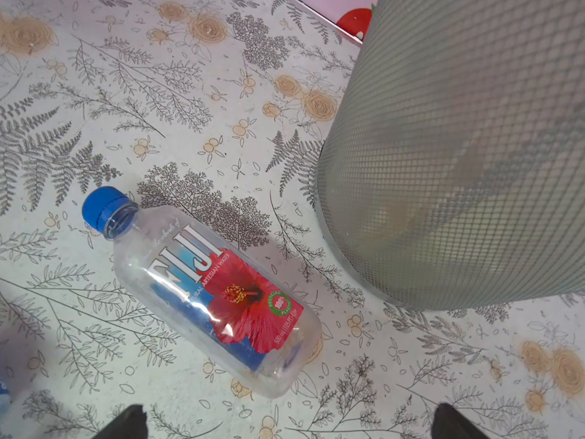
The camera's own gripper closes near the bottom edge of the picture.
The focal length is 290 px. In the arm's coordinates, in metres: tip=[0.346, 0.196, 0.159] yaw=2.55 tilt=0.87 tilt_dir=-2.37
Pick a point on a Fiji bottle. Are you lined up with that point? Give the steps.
Fiji bottle: pixel (187, 274)
Spot straight below the gripper: (245, 402)
Error right in the image ≈ -0.047 m
Error up in the image ≈ 0.070 m
Image right, in the arm's axes = (cos(yaw), sin(yaw)) = (cos(2.55), sin(2.55)) = (-0.830, 0.558)
Image up, in the arm's axes = (-sin(yaw), cos(yaw)) = (-0.558, -0.830)
Move = error right × image right + error up × image up = -0.047 × (-0.830, 0.558) + 0.070 × (-0.558, -0.830) = (0.000, -0.084) m
Target = tip + move = (0.346, 0.196) + (0.000, -0.084) = (0.346, 0.112) m
Distance to move = √(0.000² + (-0.084)²) = 0.084 m
Lined up (within 0.02 m)? 0.084 ≥ 0.02, so no
